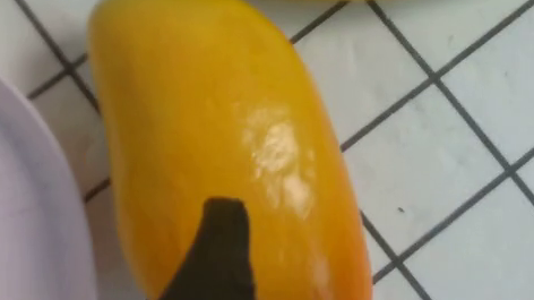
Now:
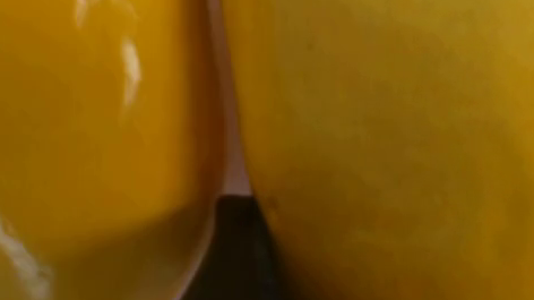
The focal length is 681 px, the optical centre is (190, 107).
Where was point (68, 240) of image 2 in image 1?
out of view
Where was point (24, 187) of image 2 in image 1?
out of view
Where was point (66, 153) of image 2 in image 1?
out of view
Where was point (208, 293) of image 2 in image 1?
on the gripper
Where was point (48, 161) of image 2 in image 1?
out of view
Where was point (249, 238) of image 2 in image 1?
on the gripper
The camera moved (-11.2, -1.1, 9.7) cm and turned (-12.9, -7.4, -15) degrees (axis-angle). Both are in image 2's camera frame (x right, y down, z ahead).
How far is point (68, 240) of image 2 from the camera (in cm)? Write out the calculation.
In image 1: out of view, so can't triangulate
Depth by eye ≈ 10.9 cm
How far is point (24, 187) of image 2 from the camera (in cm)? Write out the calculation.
In image 1: out of view, so can't triangulate
Depth by eye ≈ 10.9 cm
